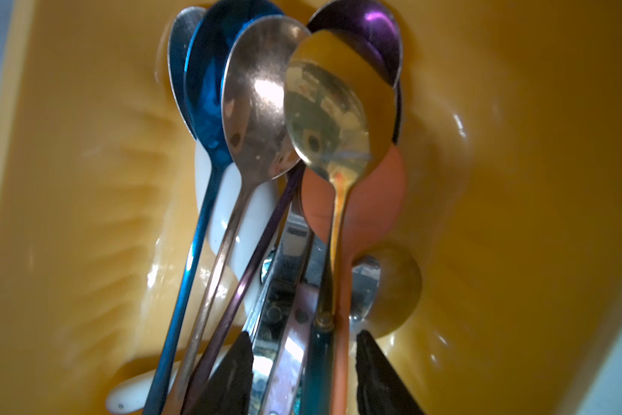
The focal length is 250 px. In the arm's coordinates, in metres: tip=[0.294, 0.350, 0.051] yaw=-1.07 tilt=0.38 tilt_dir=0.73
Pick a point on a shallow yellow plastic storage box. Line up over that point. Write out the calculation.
Shallow yellow plastic storage box: at (56, 171)
Spot straight below the gripper: (302, 327)
Error right in the picture ≈ -0.073 m
Error up in the picture ≈ 0.060 m
Picture right, in the arm's axes = (cos(yaw), sin(yaw)) = (cos(-1.07), sin(-1.07)) = (0.480, -0.877)
Picture up, in the arm's axes = (-sin(yaw), cos(yaw)) = (0.877, 0.480)
Move = error right × picture right + error up × picture up = -0.073 × (0.480, -0.877) + 0.060 × (0.877, 0.480) = (0.018, 0.093) m
New position = tip + move = (0.294, 0.350) + (0.018, 0.093) = (0.312, 0.443) m
Length of the move = √(0.018² + 0.093²) = 0.095 m
Lined up already (within 0.02 m)? 0.095 ≥ 0.02, so no
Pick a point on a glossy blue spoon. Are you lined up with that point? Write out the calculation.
Glossy blue spoon: at (208, 78)
Spot straight below the gripper: (302, 327)
Error right in the picture ≈ -0.035 m
Error up in the picture ≈ 0.092 m
Picture right, in the arm's axes = (cos(yaw), sin(yaw)) = (cos(-1.07), sin(-1.07)) = (0.480, -0.877)
Picture up, in the arm's axes = (-sin(yaw), cos(yaw)) = (0.877, 0.480)
Move = error right × picture right + error up × picture up = -0.035 × (0.480, -0.877) + 0.092 × (0.877, 0.480) = (0.064, 0.075) m
New position = tip + move = (0.294, 0.350) + (0.064, 0.075) = (0.358, 0.425) m
Length of the move = √(0.064² + 0.075²) = 0.099 m
Lined up (within 0.02 m)? 0.099 ≥ 0.02, so no
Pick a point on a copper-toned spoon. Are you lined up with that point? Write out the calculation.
Copper-toned spoon: at (255, 93)
Spot straight below the gripper: (302, 327)
Error right in the picture ≈ -0.017 m
Error up in the picture ≈ 0.087 m
Picture right, in the arm's axes = (cos(yaw), sin(yaw)) = (cos(-1.07), sin(-1.07)) = (0.480, -0.877)
Picture up, in the arm's axes = (-sin(yaw), cos(yaw)) = (0.877, 0.480)
Move = error right × picture right + error up × picture up = -0.017 × (0.480, -0.877) + 0.087 × (0.877, 0.480) = (0.068, 0.057) m
New position = tip + move = (0.294, 0.350) + (0.068, 0.057) = (0.362, 0.407) m
Length of the move = √(0.068² + 0.057²) = 0.089 m
Lined up (within 0.02 m)? 0.089 ≥ 0.02, so no
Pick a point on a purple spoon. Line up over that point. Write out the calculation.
Purple spoon: at (365, 27)
Spot straight below the gripper: (302, 327)
Error right in the picture ≈ 0.021 m
Error up in the picture ≈ 0.107 m
Picture right, in the arm's axes = (cos(yaw), sin(yaw)) = (cos(-1.07), sin(-1.07)) = (0.480, -0.877)
Picture up, in the arm's axes = (-sin(yaw), cos(yaw)) = (0.877, 0.480)
Move = error right × picture right + error up × picture up = 0.021 × (0.480, -0.877) + 0.107 × (0.877, 0.480) = (0.104, 0.033) m
New position = tip + move = (0.294, 0.350) + (0.104, 0.033) = (0.398, 0.383) m
Length of the move = √(0.104² + 0.033²) = 0.109 m
Lined up already (within 0.02 m)? 0.109 ≥ 0.02, so no
